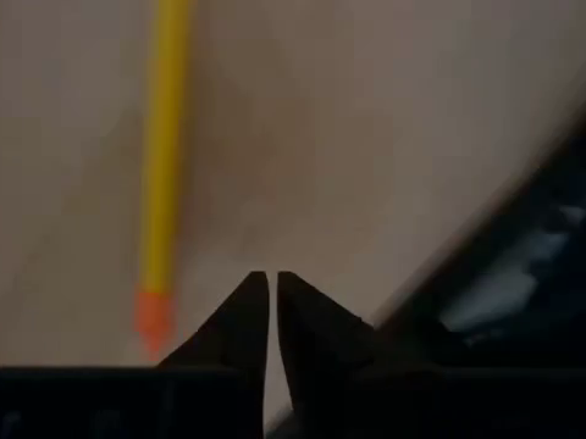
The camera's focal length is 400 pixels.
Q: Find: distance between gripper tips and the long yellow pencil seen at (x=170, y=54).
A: About 0.069 metres
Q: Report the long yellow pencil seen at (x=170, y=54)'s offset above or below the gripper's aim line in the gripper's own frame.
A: 0.062 metres up
